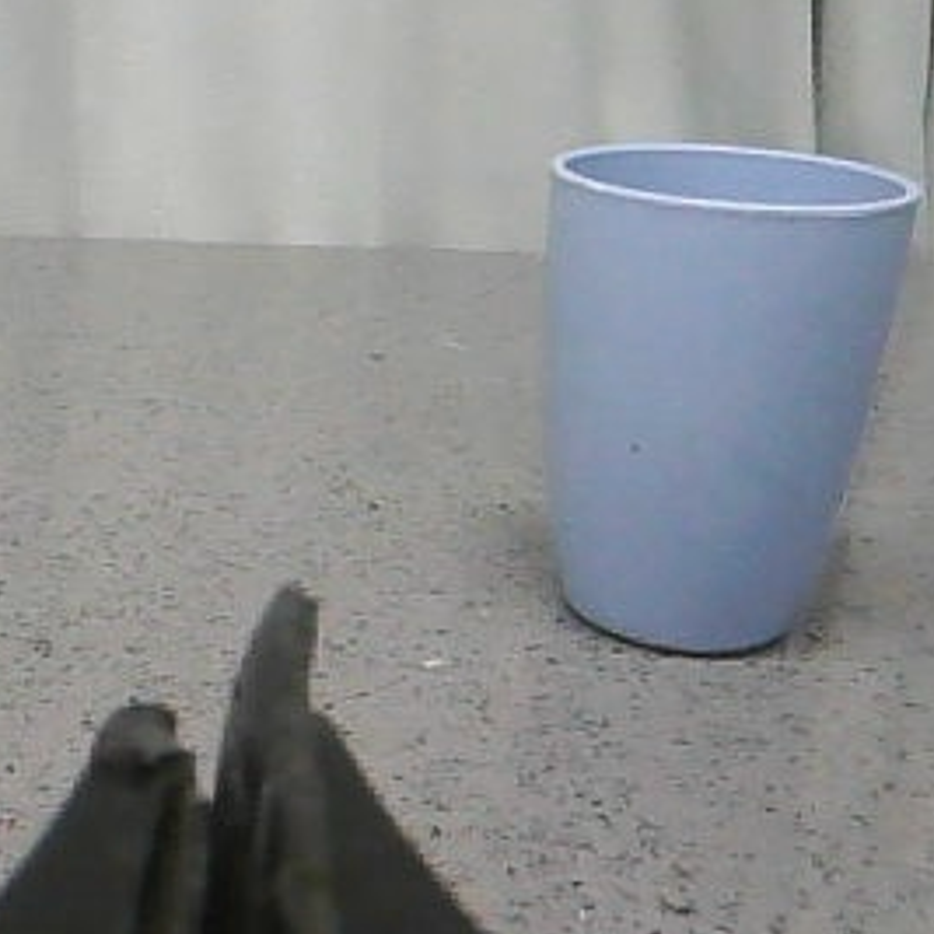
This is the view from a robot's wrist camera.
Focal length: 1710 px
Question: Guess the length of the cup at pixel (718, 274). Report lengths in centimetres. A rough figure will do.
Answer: 12 centimetres

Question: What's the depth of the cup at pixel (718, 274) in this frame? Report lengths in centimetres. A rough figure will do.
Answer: 35 centimetres

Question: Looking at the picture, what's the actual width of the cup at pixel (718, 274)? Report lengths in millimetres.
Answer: 67 millimetres

